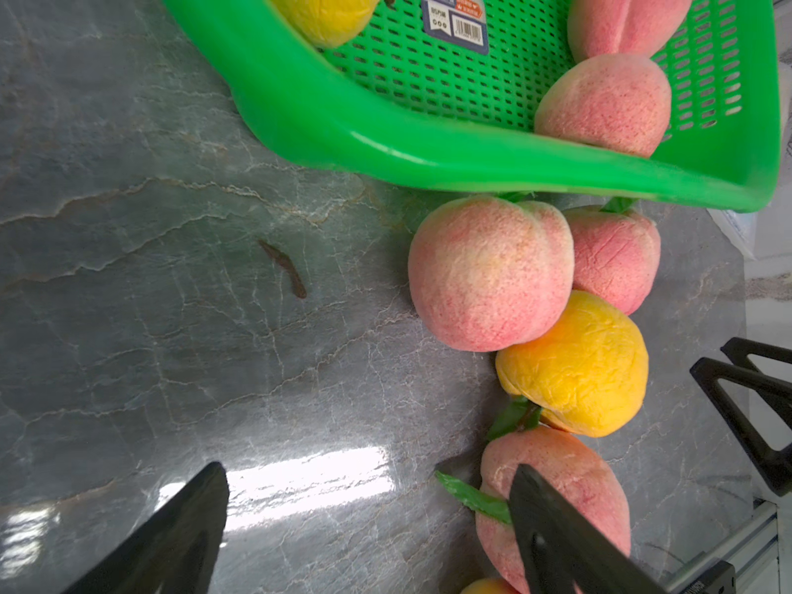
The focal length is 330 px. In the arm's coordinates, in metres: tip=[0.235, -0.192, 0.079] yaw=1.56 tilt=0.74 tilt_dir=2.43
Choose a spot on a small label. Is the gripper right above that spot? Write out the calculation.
Small label: pixel (453, 19)
Spot straight below the gripper: (287, 418)
Offset right in the image ≈ 0.093 m
Offset up in the image ≈ 0.212 m
Image right, in the arm's axes = (cos(yaw), sin(yaw)) = (cos(1.56), sin(1.56)) = (0.011, 1.000)
Image up, in the arm's axes = (-sin(yaw), cos(yaw)) = (-1.000, 0.011)
Move = offset right × image right + offset up × image up = 0.093 × (0.011, 1.000) + 0.212 × (-1.000, 0.011) = (-0.211, 0.095) m
Goal = tip + move = (0.235, -0.192) + (-0.211, 0.095) = (0.024, -0.097) m
Length of the move = √((-0.211)² + 0.095²) = 0.231 m
Lined up (within 0.02 m)? 0.231 ≥ 0.02, so no
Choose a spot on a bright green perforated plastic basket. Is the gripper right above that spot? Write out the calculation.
Bright green perforated plastic basket: pixel (361, 110)
Spot straight below the gripper: (287, 418)
Offset right in the image ≈ -0.017 m, ignoring height (the point only appears right of the landing spot because of the viewpoint)
Offset up in the image ≈ 0.084 m
Image right, in the arm's axes = (cos(yaw), sin(yaw)) = (cos(1.56), sin(1.56)) = (0.011, 1.000)
Image up, in the arm's axes = (-sin(yaw), cos(yaw)) = (-1.000, 0.011)
Move = offset right × image right + offset up × image up = -0.017 × (0.011, 1.000) + 0.084 × (-1.000, 0.011) = (-0.084, -0.016) m
Goal = tip + move = (0.235, -0.192) + (-0.084, -0.016) = (0.151, -0.208) m
Length of the move = √((-0.084)² + (-0.016)²) = 0.086 m
Lined up (within 0.02 m)? 0.086 ≥ 0.02, so no
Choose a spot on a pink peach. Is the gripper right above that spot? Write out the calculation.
Pink peach: pixel (490, 250)
Spot straight below the gripper: (287, 418)
Offset right in the image ≈ 0.061 m
Offset up in the image ≈ 0.070 m
Image right, in the arm's axes = (cos(yaw), sin(yaw)) = (cos(1.56), sin(1.56)) = (0.011, 1.000)
Image up, in the arm's axes = (-sin(yaw), cos(yaw)) = (-1.000, 0.011)
Move = offset right × image right + offset up × image up = 0.061 × (0.011, 1.000) + 0.070 × (-1.000, 0.011) = (-0.069, 0.062) m
Goal = tip + move = (0.235, -0.192) + (-0.069, 0.062) = (0.166, -0.130) m
Length of the move = √((-0.069)² + 0.062²) = 0.093 m
Lined up (within 0.02 m)? 0.093 ≥ 0.02, so no
